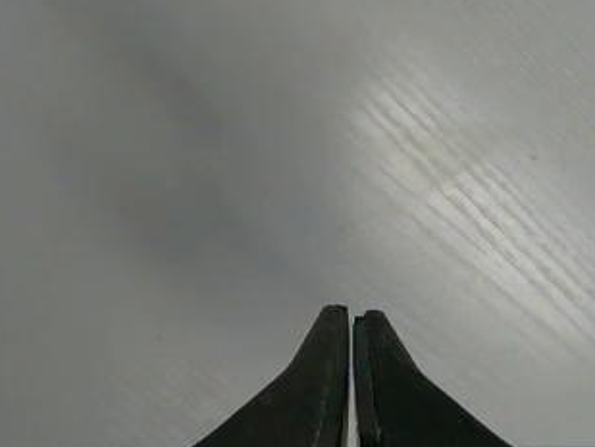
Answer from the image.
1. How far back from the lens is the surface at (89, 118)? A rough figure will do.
Judging by eye, the surface at (89, 118) is 26 cm from the camera.
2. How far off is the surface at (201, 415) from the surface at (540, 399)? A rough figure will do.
A straight line from the surface at (540, 399) to the surface at (201, 415) would be 13 cm long.
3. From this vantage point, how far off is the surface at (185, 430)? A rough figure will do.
The picture puts the surface at (185, 430) at a depth of 28 cm.
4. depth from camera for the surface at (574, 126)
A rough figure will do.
The camera is separated from the surface at (574, 126) by 26 cm.
